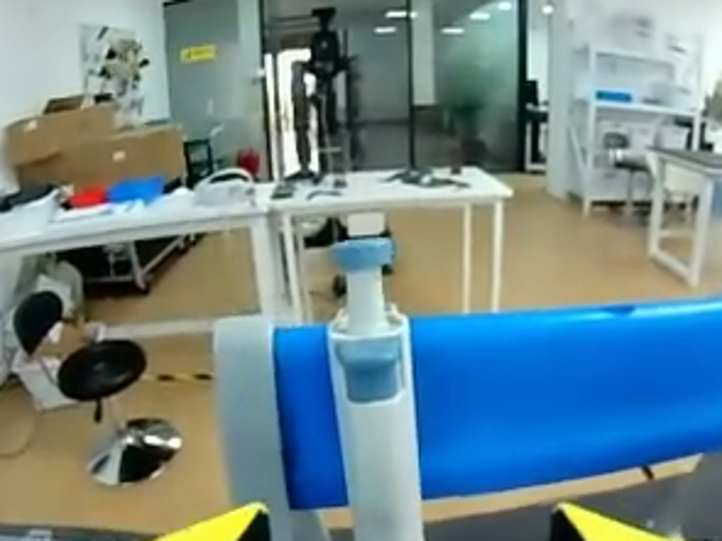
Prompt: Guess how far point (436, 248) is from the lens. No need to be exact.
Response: 343 centimetres

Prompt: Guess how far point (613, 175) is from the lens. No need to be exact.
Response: 407 centimetres

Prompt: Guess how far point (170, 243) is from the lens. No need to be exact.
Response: 342 centimetres

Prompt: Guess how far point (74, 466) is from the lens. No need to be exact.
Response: 157 centimetres

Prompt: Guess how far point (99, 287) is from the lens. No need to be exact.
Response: 306 centimetres

